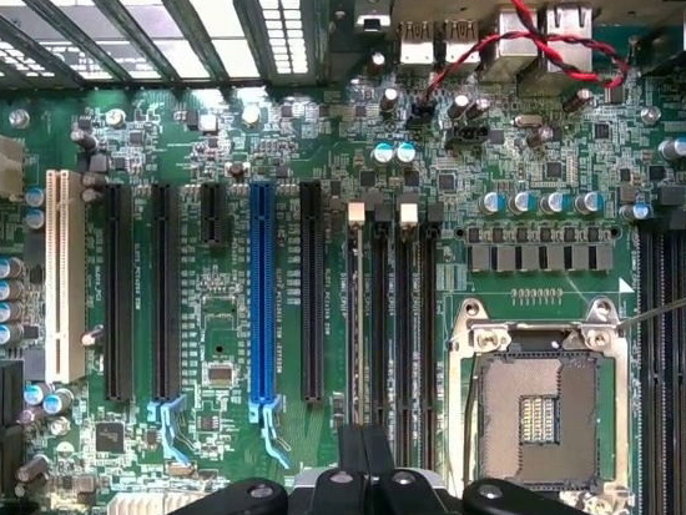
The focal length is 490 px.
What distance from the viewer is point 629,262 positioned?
21.3 cm

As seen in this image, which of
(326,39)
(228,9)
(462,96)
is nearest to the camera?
(228,9)

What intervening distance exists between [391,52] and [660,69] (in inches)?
4.42

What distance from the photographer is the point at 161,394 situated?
200 millimetres

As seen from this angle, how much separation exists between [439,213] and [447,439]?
0.096 metres

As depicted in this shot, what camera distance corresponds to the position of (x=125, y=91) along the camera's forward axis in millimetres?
207

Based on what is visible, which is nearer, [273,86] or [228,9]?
[228,9]

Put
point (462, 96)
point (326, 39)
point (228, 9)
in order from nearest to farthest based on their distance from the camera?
point (228, 9) < point (326, 39) < point (462, 96)

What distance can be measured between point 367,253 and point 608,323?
4.19 inches

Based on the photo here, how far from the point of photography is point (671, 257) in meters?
0.211

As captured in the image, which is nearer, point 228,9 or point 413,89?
point 228,9

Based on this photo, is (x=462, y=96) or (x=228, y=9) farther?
(x=462, y=96)

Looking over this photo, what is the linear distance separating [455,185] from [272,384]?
0.376ft

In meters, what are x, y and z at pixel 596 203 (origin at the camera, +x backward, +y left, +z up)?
(-0.206, -0.105, 0.022)

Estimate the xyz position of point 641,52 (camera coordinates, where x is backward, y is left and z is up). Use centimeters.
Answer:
(-21.1, -12.6, 8.7)

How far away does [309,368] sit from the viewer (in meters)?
0.205

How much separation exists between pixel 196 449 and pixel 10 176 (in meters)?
0.138

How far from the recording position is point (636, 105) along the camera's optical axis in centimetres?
21.4

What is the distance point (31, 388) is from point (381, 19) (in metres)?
0.203

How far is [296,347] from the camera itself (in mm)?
208

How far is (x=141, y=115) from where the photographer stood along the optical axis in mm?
207

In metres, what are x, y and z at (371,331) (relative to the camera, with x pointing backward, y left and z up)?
(-0.209, -0.012, -0.031)

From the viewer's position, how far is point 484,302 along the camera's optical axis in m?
0.211
